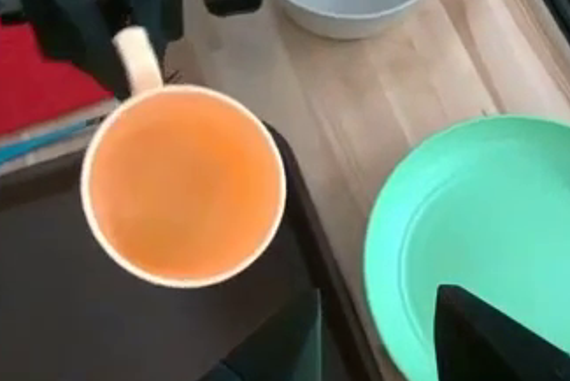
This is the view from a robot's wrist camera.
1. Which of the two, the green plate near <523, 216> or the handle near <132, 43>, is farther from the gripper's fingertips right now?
The green plate
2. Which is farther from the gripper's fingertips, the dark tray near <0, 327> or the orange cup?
The dark tray
